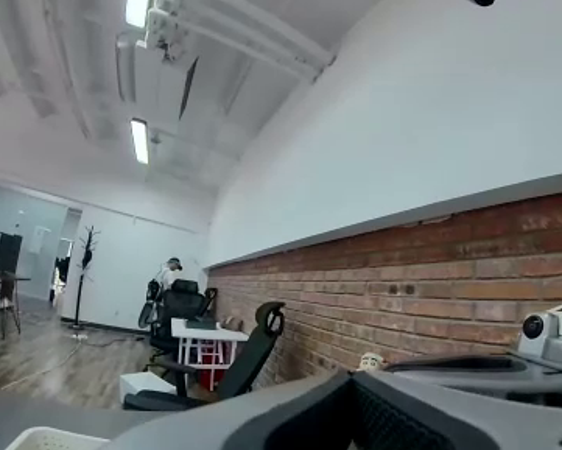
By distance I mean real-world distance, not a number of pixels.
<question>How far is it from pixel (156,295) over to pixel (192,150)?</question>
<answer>2.393 m.</answer>
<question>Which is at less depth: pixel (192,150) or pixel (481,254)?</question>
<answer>Pixel (481,254).</answer>
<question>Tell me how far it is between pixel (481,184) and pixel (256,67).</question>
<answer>2.422 m.</answer>
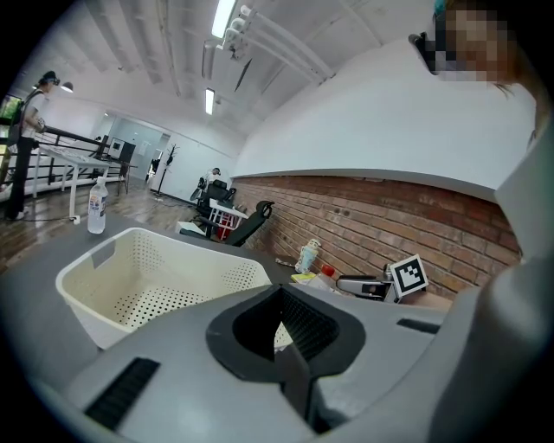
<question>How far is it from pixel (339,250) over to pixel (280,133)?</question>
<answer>1.725 m.</answer>
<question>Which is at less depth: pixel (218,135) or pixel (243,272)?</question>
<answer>Pixel (243,272).</answer>
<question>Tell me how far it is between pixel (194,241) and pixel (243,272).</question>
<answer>0.399 m.</answer>
